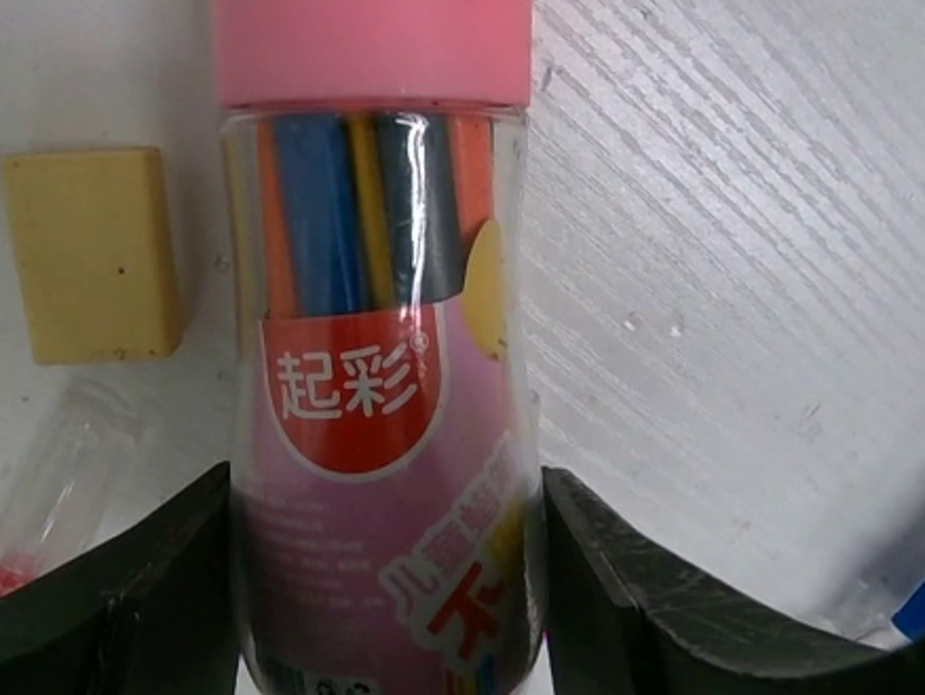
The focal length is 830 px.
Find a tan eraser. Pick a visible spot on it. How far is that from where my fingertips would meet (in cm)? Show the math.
Where the fingertips would meet: at (397, 478), depth: about 14.9 cm
Tan eraser: at (83, 208), depth: about 12.3 cm
Ahead = object depth - fingertip depth = 12.3 - 14.9 = -2.6 cm
Right of the fingertips: about -4.6 cm
Down from the fingertips: about -4.3 cm
Distance = sqrt(ahead^2 + right^2 + down^2) = sqrt((-2.6)^2 + (-4.6)^2 + (-4.3)^2) = 6.8 cm
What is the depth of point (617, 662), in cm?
8.7
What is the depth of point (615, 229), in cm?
14.3
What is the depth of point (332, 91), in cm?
9.8
